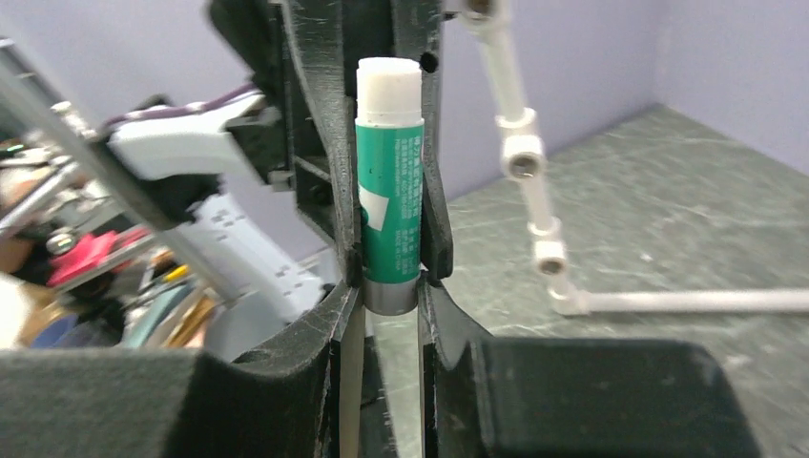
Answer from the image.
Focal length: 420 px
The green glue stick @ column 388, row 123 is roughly 18 millimetres across.
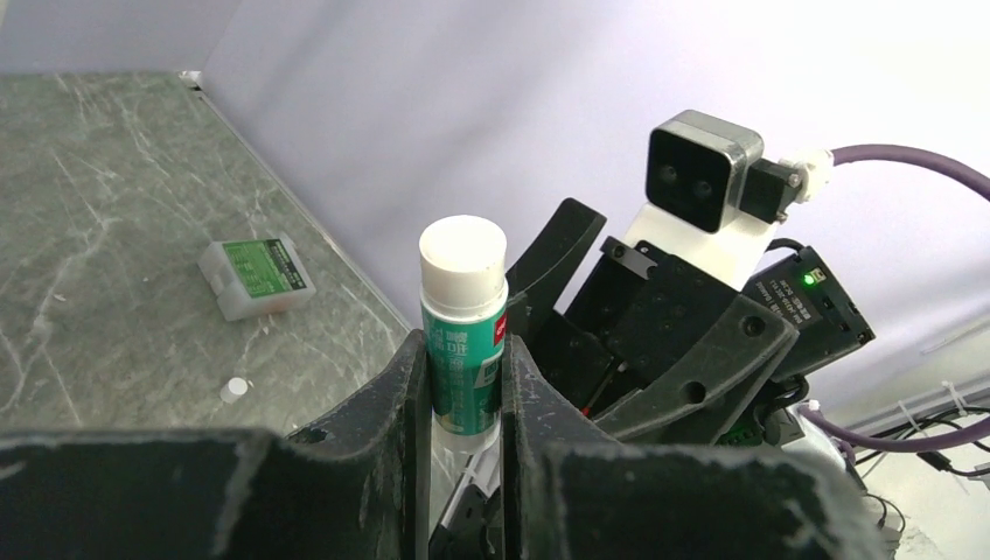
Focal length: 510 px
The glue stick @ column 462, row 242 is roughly 17 millimetres across.
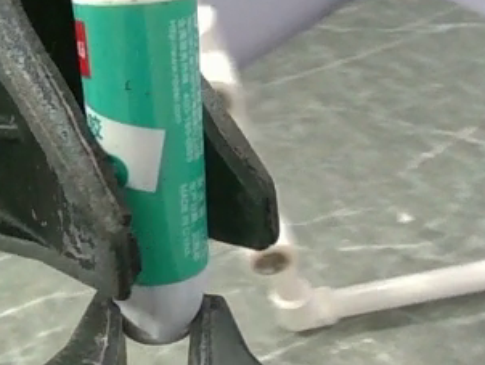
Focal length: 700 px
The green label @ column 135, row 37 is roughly 16 millimetres across.
